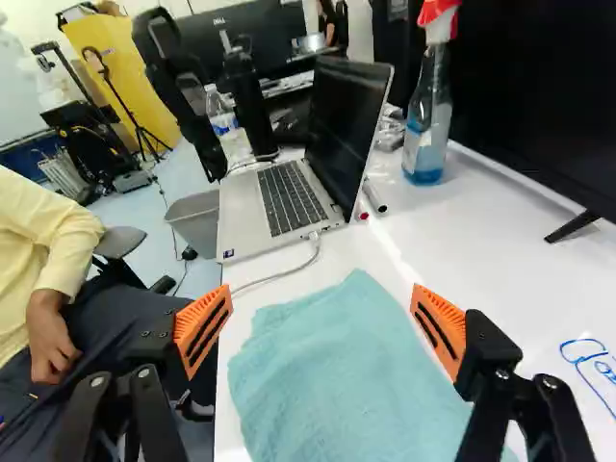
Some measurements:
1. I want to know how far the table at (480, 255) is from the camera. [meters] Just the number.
0.308
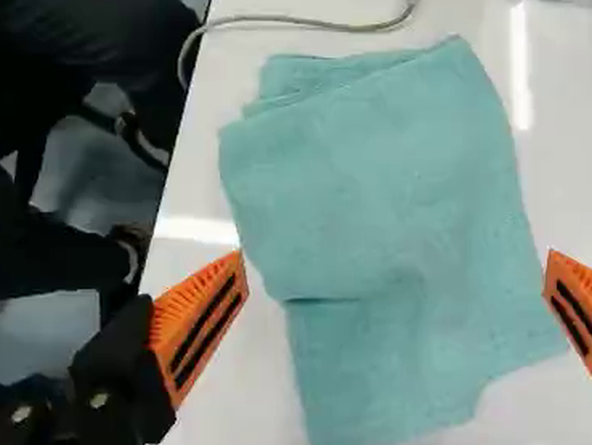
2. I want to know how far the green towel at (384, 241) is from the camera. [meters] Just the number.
0.216
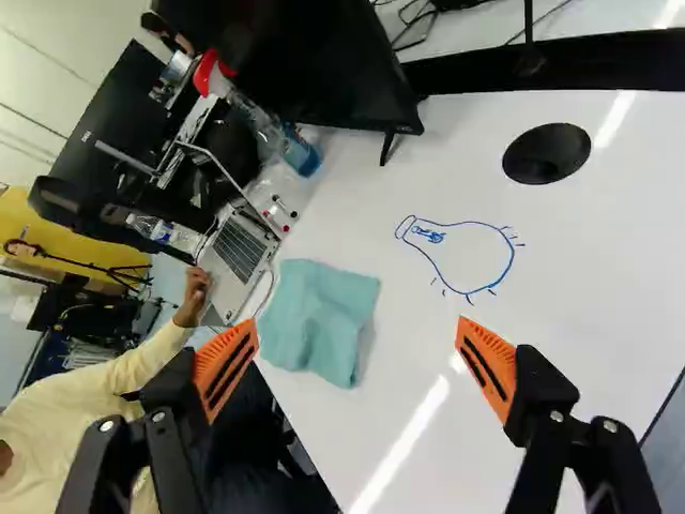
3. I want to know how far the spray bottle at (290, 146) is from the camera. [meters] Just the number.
0.556
